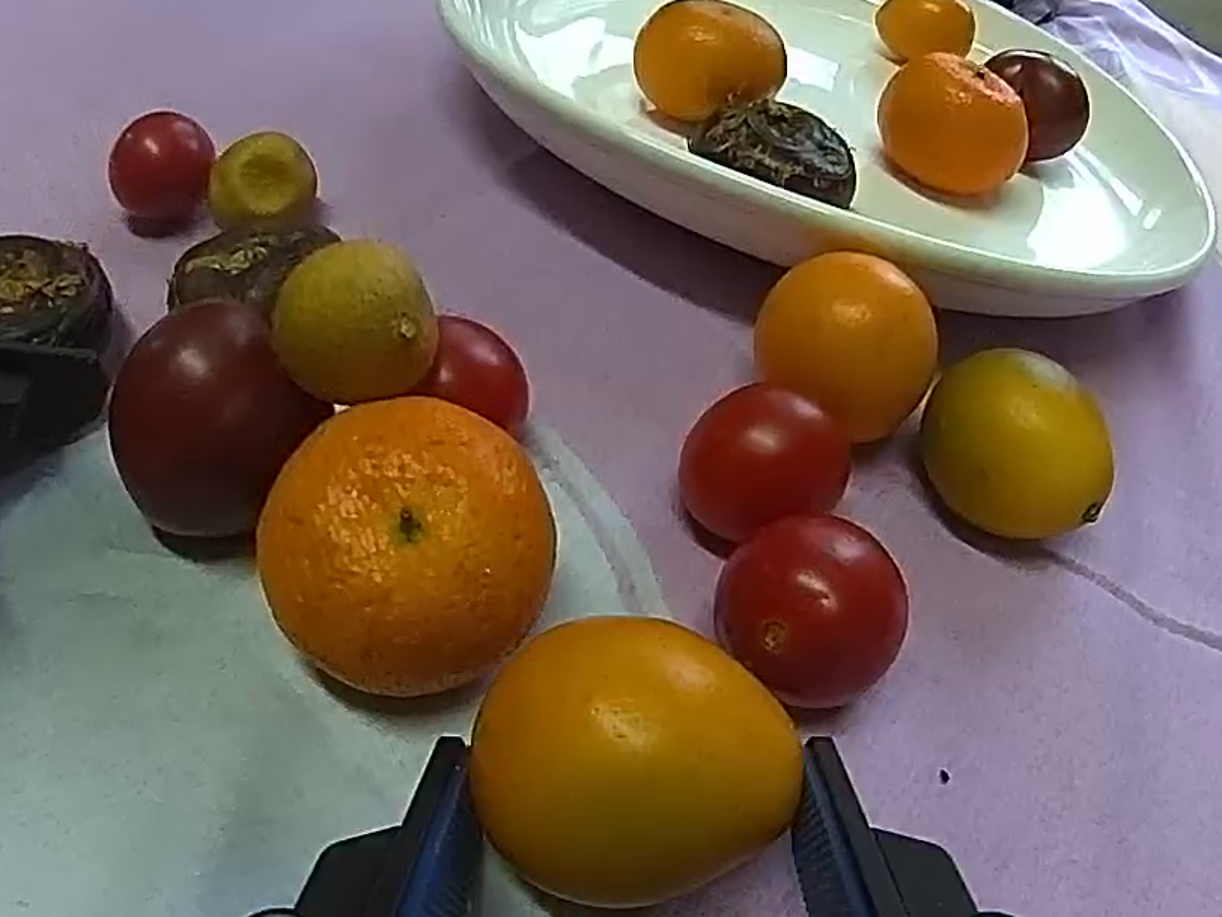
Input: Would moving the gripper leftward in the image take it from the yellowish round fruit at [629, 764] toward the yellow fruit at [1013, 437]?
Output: no
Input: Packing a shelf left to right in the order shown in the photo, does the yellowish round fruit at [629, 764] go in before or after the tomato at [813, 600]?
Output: before
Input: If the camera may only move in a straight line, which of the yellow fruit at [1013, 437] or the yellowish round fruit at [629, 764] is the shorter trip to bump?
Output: the yellowish round fruit
